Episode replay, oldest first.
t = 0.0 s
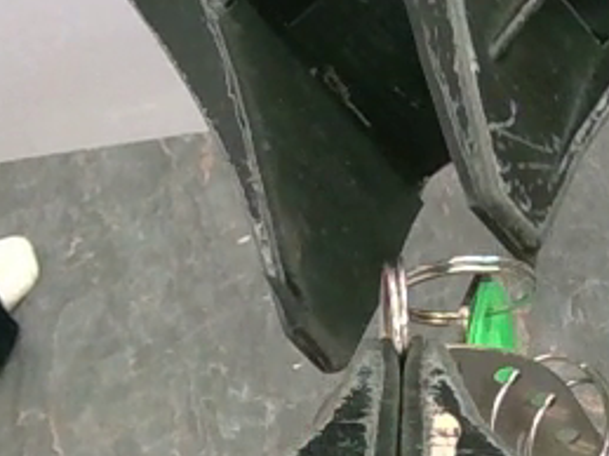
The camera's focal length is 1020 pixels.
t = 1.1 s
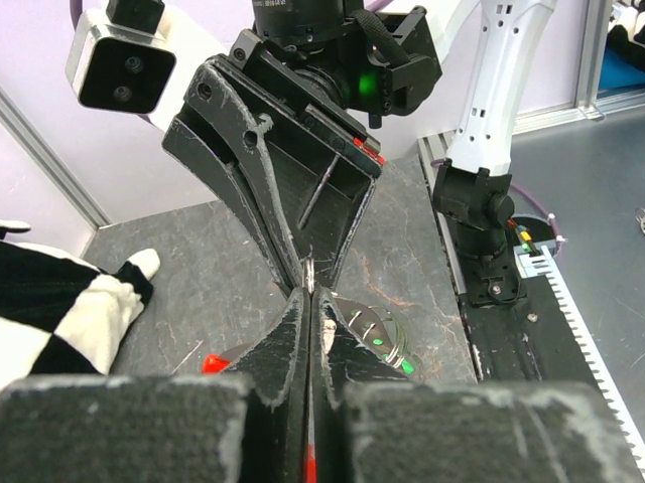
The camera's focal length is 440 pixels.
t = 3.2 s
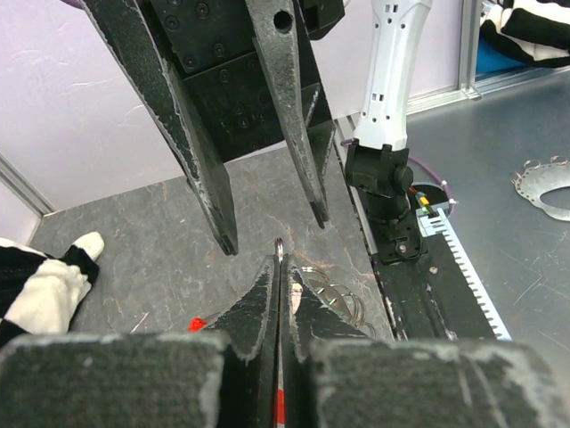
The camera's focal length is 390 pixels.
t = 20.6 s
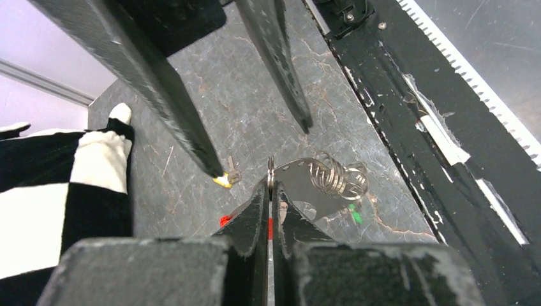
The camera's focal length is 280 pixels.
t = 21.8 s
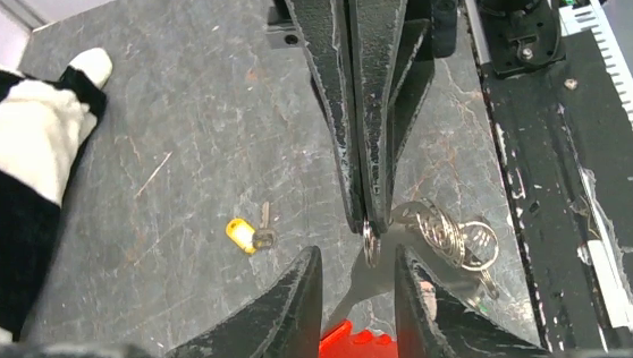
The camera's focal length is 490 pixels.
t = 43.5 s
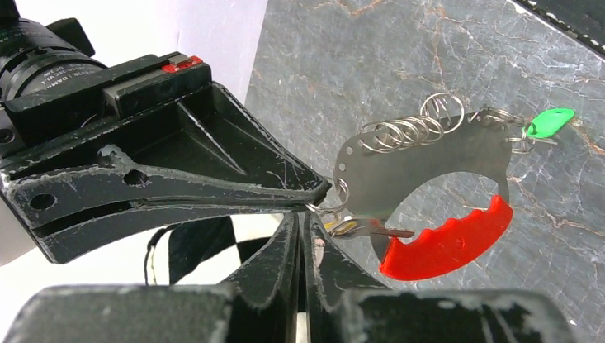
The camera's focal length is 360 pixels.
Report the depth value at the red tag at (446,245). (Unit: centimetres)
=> Roughly 19.8 centimetres.
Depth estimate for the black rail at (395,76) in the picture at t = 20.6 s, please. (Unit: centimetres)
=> 37.8 centimetres, roughly.
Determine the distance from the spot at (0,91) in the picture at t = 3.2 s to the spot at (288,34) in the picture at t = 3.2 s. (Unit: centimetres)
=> 82.7 centimetres or so.
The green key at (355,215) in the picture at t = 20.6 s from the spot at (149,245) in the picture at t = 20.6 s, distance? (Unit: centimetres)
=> Somewhere around 35.0 centimetres.
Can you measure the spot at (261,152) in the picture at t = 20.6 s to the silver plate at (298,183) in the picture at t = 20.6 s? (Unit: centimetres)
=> I get 9.1 centimetres.
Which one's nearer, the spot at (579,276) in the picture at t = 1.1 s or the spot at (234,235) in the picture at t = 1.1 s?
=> The spot at (579,276) in the picture at t = 1.1 s is the nearer one.
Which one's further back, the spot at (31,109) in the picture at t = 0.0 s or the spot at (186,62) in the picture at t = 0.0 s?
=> The spot at (31,109) in the picture at t = 0.0 s is the farther one.
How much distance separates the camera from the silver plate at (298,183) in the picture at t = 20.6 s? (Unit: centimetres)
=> 40.8 centimetres, roughly.
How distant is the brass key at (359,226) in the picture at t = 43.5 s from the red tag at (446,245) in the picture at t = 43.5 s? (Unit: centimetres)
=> 5.9 centimetres or so.
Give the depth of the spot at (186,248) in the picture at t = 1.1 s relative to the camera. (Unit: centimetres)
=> That's 81.2 centimetres.
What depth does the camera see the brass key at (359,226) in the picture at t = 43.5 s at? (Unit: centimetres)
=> The camera is 17.6 centimetres from the brass key at (359,226) in the picture at t = 43.5 s.
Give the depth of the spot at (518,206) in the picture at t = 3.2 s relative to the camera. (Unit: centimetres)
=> The depth is 57.8 centimetres.
